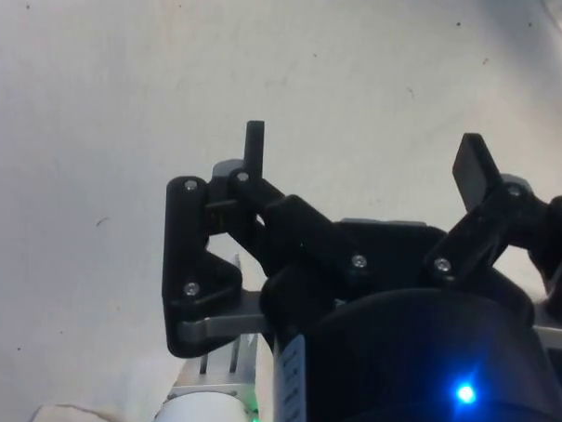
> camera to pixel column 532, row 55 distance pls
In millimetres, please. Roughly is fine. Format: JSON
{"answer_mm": 548}
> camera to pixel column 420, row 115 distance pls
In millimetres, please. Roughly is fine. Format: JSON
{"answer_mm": 582}
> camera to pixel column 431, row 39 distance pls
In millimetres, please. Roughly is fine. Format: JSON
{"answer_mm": 537}
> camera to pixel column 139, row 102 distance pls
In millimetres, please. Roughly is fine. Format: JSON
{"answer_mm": 532}
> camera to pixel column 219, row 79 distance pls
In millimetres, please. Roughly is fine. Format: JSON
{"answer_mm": 529}
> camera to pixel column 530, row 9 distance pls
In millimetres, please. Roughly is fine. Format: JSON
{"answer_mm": 514}
